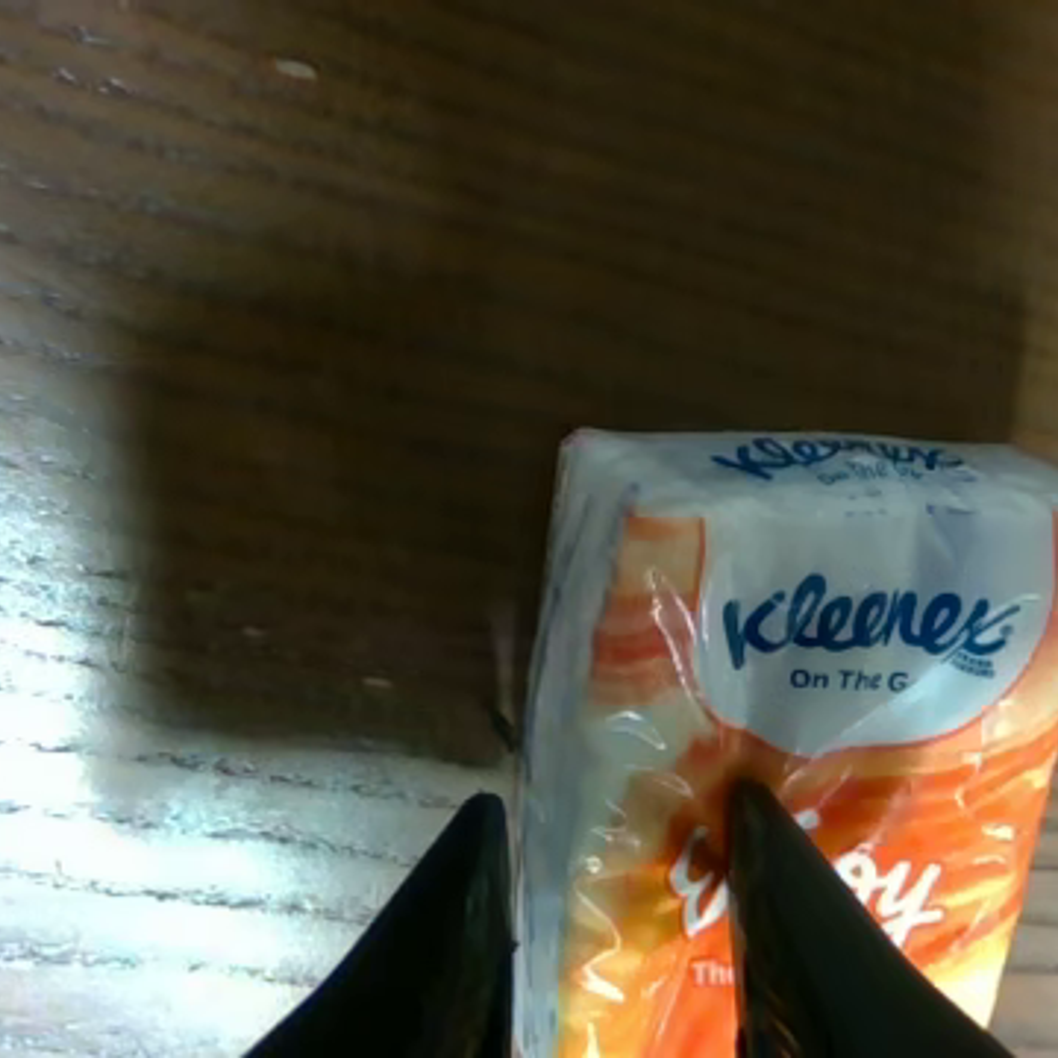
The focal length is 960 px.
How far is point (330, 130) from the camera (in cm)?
8.3
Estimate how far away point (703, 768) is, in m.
0.087
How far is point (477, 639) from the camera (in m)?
0.101
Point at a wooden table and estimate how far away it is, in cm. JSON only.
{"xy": [16, 324], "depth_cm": 8.0}
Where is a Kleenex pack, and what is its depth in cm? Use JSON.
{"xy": [844, 662], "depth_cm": 8.7}
